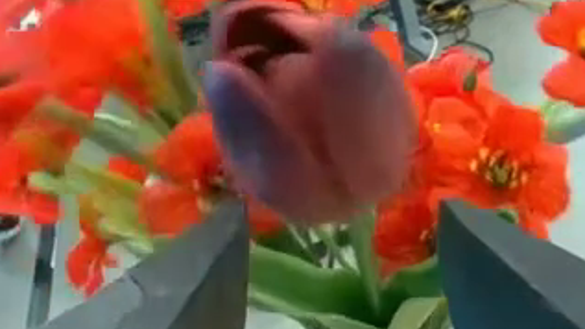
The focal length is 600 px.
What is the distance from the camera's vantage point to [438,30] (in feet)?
8.591

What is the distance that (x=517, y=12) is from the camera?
2568 millimetres

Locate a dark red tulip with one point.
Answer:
[314, 113]

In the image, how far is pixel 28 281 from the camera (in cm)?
205.1

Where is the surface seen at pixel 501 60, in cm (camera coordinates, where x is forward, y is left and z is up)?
(228.9, -80.8, 40.5)

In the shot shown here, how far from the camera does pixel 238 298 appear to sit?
9.4 cm

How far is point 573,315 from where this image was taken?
6.6 centimetres

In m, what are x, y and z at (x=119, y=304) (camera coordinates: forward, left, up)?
(0.068, 0.019, -0.015)

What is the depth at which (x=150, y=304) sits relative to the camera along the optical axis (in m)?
0.067

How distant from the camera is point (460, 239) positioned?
0.095 m

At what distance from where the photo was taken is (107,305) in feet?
0.222

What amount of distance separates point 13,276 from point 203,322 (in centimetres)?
226.6

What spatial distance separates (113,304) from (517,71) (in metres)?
2.308
